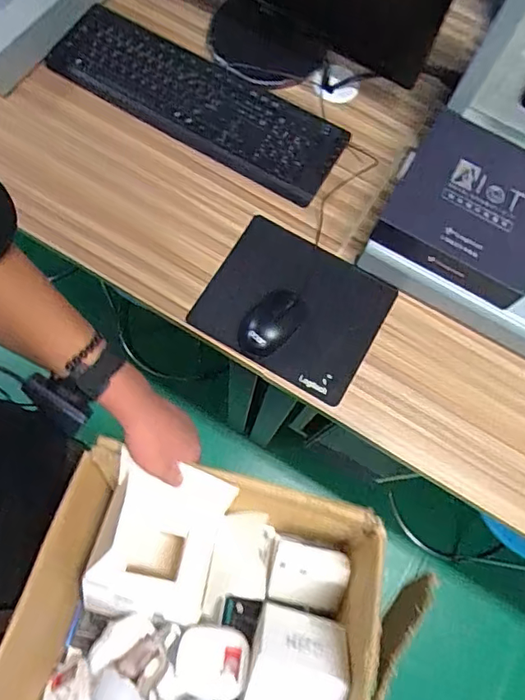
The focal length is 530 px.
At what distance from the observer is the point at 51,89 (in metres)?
0.834

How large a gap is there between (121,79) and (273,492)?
0.675m

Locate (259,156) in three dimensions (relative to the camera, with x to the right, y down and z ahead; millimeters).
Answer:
(-5, -290, 792)

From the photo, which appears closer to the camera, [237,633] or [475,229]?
[237,633]

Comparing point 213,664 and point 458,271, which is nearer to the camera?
point 213,664

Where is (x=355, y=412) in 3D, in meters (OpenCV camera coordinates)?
(0.124, 0.083, 0.705)

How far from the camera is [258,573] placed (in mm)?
646

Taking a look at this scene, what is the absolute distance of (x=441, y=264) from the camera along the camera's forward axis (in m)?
0.674

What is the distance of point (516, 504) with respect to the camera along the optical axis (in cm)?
69.4

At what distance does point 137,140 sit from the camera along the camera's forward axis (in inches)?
31.89

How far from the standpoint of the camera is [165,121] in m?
0.806

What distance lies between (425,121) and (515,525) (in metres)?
0.616

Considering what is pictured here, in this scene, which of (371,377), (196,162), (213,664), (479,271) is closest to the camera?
(213,664)

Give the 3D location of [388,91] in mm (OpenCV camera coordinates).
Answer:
(207, -425, 869)

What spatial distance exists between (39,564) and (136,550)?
190 mm

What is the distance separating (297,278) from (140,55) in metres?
0.431

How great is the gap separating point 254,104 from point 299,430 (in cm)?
65.8

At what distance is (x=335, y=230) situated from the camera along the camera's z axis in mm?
786

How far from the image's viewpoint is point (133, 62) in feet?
2.696

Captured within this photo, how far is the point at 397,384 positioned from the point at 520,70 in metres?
0.445

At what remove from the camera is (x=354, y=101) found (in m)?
0.861

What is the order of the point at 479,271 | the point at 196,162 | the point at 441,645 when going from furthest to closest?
the point at 441,645 → the point at 196,162 → the point at 479,271

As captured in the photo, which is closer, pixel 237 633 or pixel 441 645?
pixel 237 633
